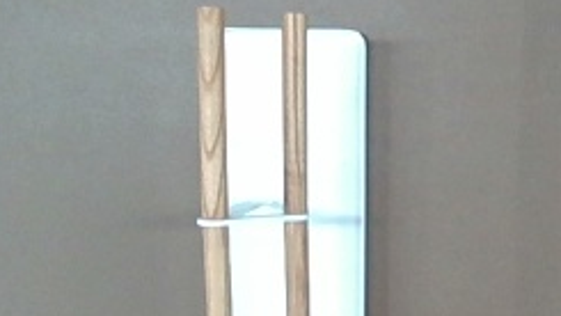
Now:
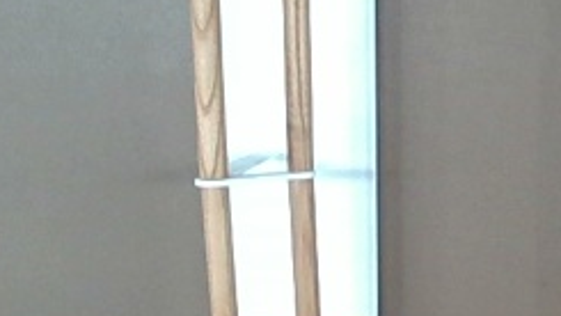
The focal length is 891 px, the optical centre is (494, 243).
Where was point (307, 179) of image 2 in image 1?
[302, 221]
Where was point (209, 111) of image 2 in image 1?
[213, 156]
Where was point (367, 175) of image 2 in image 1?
[356, 221]
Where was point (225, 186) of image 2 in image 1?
[225, 226]
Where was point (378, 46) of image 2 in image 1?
[369, 101]
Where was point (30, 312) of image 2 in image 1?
out of view
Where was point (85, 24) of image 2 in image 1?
[95, 78]
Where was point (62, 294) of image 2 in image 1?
out of view
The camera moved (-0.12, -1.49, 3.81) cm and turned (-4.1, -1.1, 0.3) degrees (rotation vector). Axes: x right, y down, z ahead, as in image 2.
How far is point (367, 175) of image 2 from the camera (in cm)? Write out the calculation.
Same point in image 1: (356, 221)
Lens distortion: small
Corrected for the turn = (356, 221) rotated by (4.1, 1.1, -0.3) degrees = (373, 158)
Shift in y = 158 - 175 = -17 px
Pixels from centre = 158 - 243 = -85 px
Depth = (focal length × move down - pixels from centre × move ahead) / shift = (891 × (-1.49) - (-85) × 3.81) / (-17) = (-1327.59 - (-323.85)) / (-17) = -1003.74 / (-17) = 59.0 cm
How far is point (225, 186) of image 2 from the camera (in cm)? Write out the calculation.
Same point in image 1: (225, 226)
Lens distortion: small
Corrected for the turn = (225, 226) rotated by (4.1, 1.1, -0.3) degrees = (242, 164)
Shift in y = 164 - 186 = -22 px
Pixels from centre = 164 - 243 = -79 px
Depth = (focal length × move down - pixels from centre × move ahead) / shift = (891 × (-1.49) - (-79) × 3.81) / (-22) = (-1327.59 - (-300.99)) / (-22) = -1026.6 / (-22) = 46.7 cm
